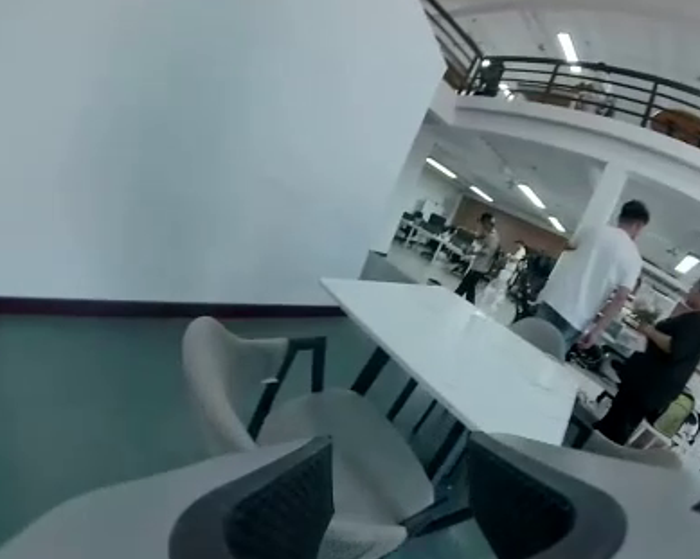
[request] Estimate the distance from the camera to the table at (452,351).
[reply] 0.64 meters
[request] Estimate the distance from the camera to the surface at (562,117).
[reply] 2.19 meters
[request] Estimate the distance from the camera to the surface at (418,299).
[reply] 0.92 meters
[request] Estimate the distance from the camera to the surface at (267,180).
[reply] 1.45 meters
